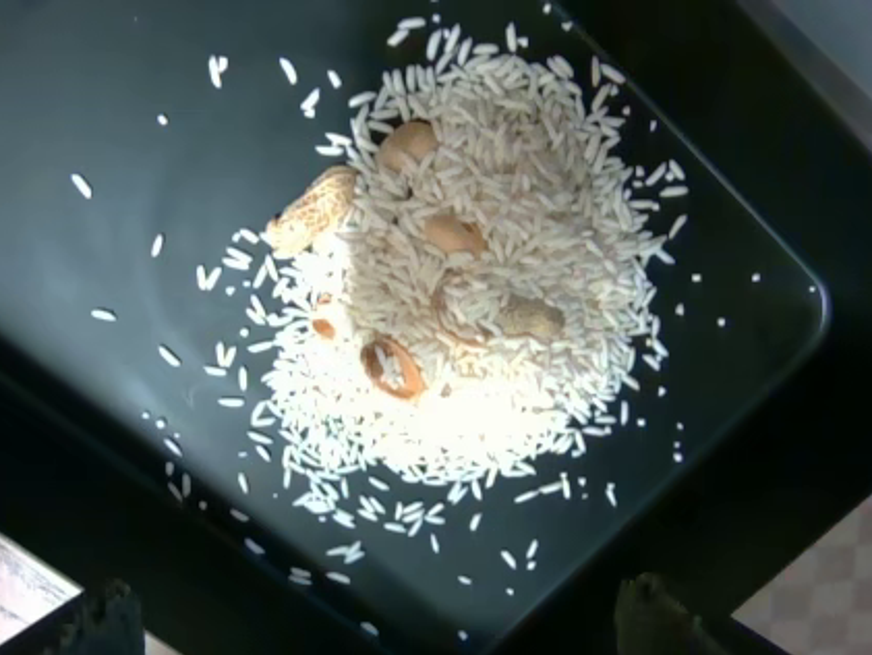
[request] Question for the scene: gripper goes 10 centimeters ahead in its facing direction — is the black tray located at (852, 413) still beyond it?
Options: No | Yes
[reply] No
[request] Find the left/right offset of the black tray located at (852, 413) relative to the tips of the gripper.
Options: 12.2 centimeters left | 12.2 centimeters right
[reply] 12.2 centimeters right
